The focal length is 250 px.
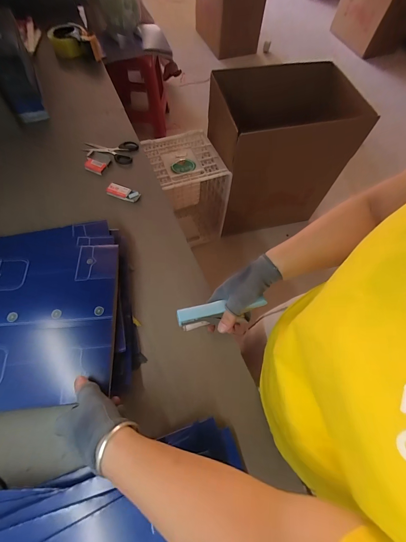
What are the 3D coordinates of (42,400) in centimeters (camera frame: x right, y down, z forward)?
(-24.2, 19.5, 38.3)

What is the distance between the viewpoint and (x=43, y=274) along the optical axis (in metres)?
0.460

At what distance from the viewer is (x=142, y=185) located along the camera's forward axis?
0.642 metres

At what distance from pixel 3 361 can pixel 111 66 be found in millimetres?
1743

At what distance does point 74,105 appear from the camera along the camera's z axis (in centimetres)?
80.4

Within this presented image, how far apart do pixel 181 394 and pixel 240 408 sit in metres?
0.111

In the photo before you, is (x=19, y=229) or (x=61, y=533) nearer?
(x=61, y=533)

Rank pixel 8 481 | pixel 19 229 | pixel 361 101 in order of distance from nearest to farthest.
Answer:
pixel 8 481 < pixel 19 229 < pixel 361 101

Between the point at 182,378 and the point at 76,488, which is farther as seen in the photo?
the point at 182,378

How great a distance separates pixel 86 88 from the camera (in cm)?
81.1

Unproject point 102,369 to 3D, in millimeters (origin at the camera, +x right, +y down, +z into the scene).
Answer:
(-161, 157, 406)

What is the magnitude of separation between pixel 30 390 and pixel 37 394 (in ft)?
0.043

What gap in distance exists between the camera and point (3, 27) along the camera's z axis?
0.672 m

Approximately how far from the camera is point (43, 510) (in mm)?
314

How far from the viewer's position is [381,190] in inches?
13.83

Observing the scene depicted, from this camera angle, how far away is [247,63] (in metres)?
2.237

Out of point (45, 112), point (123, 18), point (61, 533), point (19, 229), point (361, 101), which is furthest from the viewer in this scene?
point (123, 18)

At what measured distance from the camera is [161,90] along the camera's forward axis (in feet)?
5.704

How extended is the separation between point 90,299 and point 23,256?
0.157 meters

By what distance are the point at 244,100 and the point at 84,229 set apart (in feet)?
3.147

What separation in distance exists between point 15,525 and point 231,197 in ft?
3.966

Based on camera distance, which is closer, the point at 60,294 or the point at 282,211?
the point at 60,294

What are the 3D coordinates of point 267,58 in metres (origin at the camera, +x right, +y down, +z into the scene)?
(0.560, -1.859, 2.225)
